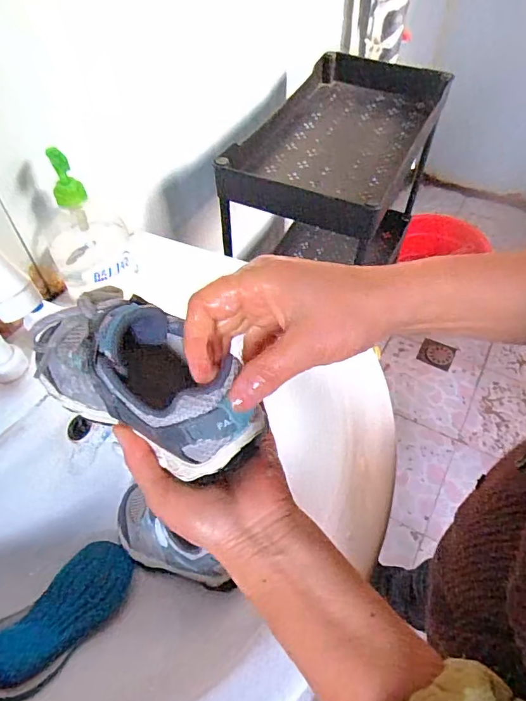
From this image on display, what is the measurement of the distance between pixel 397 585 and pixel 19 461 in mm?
691

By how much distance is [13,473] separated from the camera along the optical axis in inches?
17.81

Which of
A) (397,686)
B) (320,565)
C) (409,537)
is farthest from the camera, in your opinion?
(409,537)

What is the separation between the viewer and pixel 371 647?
217 millimetres

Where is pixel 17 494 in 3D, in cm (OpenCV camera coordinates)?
(-23.8, 14.0, 45.9)

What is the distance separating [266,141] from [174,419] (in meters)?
0.544

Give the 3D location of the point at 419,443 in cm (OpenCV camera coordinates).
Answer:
(42.1, 25.2, 127.6)

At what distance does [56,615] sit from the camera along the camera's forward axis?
1.367ft

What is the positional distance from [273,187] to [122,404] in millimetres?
401

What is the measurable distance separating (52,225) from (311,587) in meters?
0.455

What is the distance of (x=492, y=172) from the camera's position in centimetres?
181.3

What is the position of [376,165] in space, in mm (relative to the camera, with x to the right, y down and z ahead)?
(163, -265, 678)

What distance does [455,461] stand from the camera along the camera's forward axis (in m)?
1.243

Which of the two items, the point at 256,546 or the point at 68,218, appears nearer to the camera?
the point at 256,546

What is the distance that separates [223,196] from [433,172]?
1.534 m

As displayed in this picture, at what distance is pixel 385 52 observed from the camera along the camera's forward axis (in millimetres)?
953

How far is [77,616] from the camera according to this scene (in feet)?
1.381

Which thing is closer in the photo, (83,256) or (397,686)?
(397,686)

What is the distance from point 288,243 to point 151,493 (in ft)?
2.411

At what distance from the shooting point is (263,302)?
24.5 cm

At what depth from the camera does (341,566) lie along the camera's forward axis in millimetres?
248

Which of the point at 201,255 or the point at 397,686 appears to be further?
the point at 201,255

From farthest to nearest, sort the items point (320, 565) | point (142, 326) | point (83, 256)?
point (83, 256) → point (142, 326) → point (320, 565)
